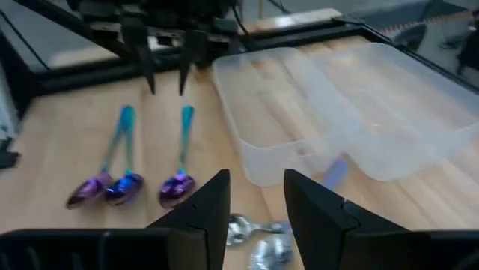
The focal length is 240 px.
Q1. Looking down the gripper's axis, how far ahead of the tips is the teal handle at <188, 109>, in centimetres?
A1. 31.3cm

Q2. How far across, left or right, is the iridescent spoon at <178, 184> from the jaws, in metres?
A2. Left 0.083m

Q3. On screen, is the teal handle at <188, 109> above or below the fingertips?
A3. Above

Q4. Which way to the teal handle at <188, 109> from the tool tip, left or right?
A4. Left

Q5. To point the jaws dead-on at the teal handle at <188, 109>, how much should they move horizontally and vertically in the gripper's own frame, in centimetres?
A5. Left 9.5cm, down 4.9cm

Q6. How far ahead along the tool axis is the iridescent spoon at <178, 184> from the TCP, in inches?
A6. 6.3in

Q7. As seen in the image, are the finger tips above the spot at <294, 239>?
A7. Yes

